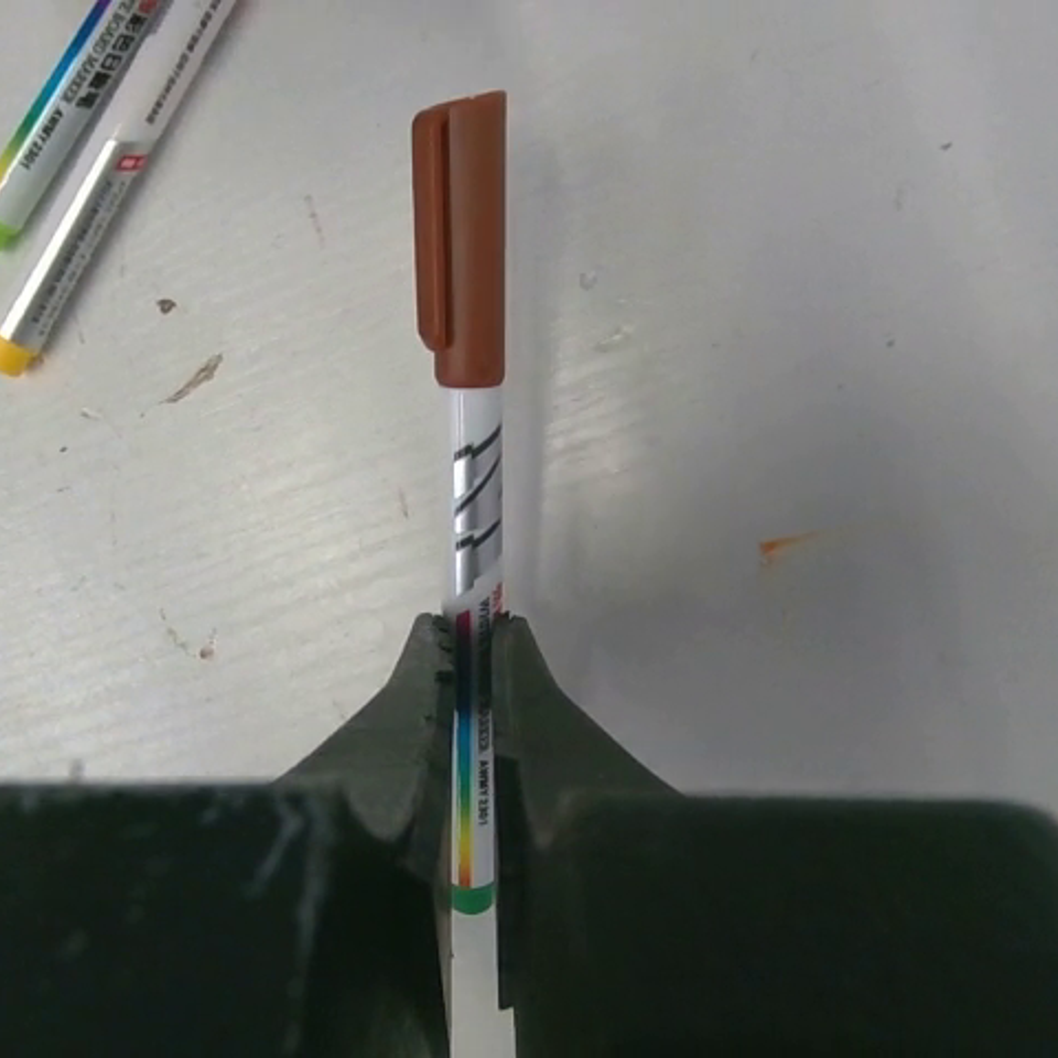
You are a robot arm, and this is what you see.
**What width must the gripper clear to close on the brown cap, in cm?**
My estimate is 1.3 centimeters.

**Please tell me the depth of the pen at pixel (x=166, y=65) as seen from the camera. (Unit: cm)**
Maybe 16.4 centimeters.

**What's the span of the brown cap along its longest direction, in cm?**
It comes to about 3.9 centimeters.

